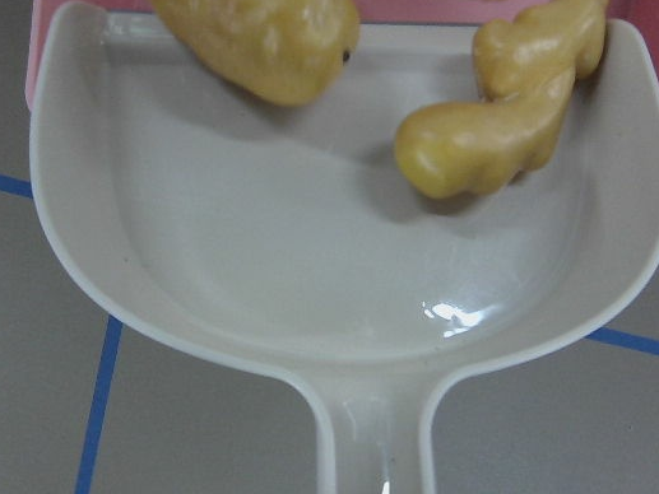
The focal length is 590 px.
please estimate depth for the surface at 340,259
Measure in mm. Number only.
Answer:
224
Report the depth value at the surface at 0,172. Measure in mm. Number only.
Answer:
375
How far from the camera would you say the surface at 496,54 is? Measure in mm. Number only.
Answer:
212
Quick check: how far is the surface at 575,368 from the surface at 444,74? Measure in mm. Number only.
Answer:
240
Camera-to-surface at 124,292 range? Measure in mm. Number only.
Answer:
182
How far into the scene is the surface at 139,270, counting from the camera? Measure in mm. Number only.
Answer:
209
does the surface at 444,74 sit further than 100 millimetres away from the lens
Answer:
yes
